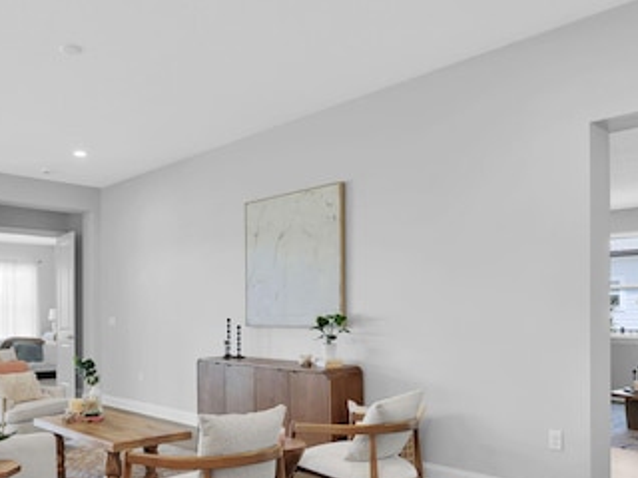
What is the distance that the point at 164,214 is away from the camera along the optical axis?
22.3 feet

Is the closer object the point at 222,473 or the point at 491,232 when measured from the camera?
the point at 222,473

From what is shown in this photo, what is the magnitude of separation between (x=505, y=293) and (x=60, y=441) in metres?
3.33

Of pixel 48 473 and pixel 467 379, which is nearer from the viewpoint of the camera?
pixel 48 473

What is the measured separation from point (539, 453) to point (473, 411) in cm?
47

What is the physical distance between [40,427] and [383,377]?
2546 millimetres

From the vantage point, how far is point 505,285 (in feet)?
13.3

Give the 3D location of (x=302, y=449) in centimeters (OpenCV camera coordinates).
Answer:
(-9, 105, 294)

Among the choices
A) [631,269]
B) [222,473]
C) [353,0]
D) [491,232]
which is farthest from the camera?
[631,269]

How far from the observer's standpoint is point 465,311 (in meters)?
4.21

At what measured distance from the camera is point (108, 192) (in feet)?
25.2

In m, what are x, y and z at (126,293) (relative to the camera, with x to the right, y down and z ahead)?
(-2.38, 0.68, 7.24)

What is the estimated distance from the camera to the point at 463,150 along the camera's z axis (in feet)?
14.3

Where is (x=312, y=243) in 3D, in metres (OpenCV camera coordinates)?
(-0.08, 0.06, 5.17)

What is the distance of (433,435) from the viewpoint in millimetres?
4276

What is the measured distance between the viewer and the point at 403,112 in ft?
15.5

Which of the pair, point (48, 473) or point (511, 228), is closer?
point (48, 473)

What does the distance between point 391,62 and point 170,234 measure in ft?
11.0

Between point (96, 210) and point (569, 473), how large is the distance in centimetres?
623

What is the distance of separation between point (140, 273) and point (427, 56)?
4.26 metres

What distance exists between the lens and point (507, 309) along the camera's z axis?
13.2 feet

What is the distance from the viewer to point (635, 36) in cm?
372

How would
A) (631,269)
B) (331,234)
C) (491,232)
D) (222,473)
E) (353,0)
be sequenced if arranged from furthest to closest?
(631,269), (331,234), (491,232), (353,0), (222,473)
